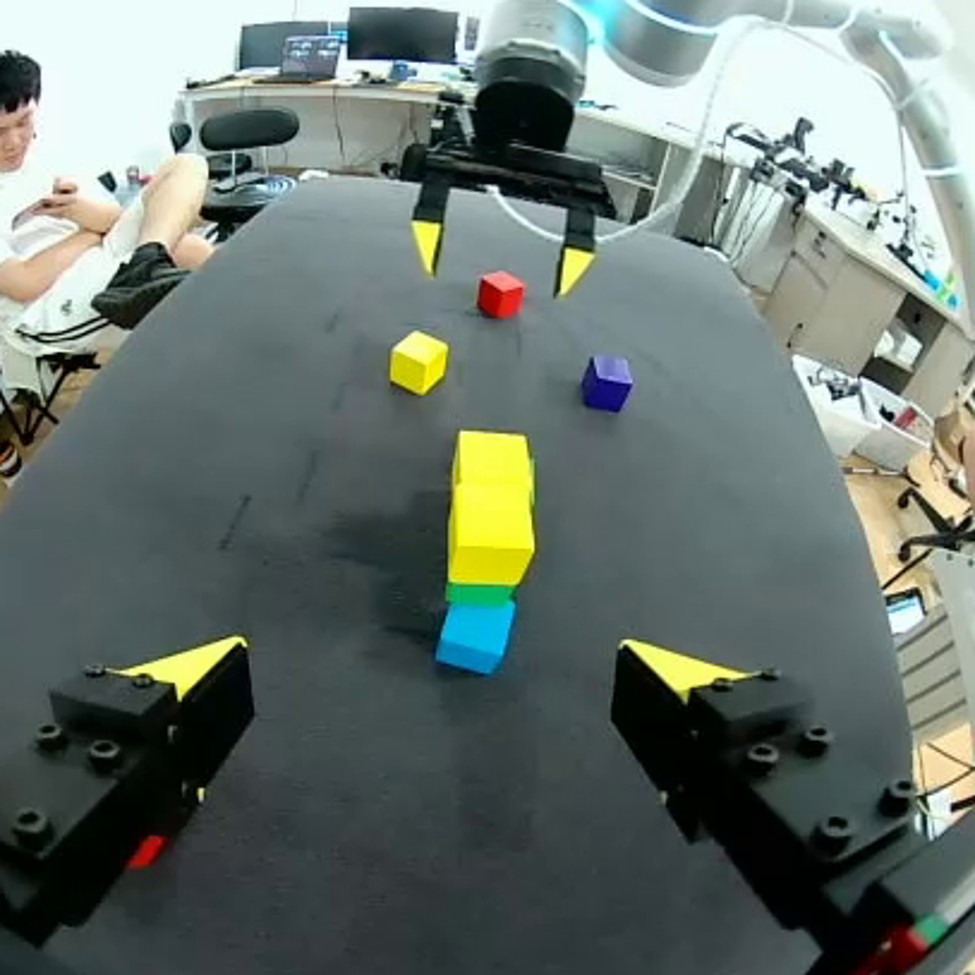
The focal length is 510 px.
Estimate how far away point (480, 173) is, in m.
0.329
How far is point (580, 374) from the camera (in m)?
0.414
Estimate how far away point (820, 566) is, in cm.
30.1
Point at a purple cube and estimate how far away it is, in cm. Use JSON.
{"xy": [607, 379], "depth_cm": 36.4}
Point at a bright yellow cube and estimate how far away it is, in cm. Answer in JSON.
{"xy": [489, 458], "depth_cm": 22.1}
